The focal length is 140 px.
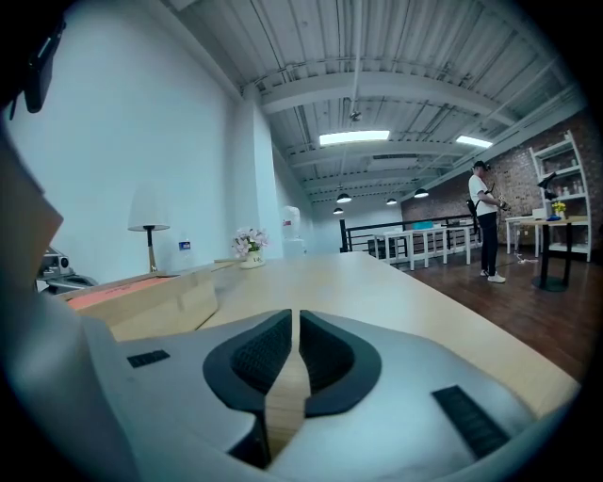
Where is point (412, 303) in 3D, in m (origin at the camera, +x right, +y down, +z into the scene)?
(0.173, 0.100, 0.173)

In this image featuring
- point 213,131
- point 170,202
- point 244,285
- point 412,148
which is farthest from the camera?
point 412,148

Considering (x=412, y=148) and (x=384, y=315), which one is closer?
(x=384, y=315)

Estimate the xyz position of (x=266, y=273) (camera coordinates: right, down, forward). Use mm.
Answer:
(-123, 132, 518)

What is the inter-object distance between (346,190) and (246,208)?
4040 mm

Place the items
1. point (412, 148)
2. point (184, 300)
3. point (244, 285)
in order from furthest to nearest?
point (412, 148) → point (244, 285) → point (184, 300)

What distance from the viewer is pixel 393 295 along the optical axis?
0.216m

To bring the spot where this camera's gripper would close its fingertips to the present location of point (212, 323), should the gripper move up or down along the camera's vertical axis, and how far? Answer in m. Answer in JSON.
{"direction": "down", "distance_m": 0.082}

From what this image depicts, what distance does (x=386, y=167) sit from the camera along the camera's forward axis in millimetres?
3489

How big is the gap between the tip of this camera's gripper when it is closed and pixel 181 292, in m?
0.156

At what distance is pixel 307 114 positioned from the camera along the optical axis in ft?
6.462

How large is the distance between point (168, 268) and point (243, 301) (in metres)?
0.681

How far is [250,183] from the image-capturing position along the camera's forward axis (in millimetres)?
1231

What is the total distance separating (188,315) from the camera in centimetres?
15.5

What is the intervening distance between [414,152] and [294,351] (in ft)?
13.685

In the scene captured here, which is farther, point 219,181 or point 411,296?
point 219,181

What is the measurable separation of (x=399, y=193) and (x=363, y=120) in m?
3.124

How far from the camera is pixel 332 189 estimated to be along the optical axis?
14.822ft

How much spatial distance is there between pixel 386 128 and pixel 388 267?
325.5 cm

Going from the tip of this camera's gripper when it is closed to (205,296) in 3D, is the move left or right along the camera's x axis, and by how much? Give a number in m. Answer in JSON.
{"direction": "left", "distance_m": 0.150}

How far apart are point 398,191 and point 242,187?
16.365 feet

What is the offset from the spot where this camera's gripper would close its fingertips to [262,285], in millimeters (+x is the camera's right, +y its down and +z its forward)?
(-94, 78, 269)

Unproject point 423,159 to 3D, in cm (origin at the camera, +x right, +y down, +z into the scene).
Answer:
(337.9, -214.2, 283.7)

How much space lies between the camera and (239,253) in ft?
1.919

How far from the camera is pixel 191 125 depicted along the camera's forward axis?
2.465 feet

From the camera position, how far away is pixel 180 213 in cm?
72.3
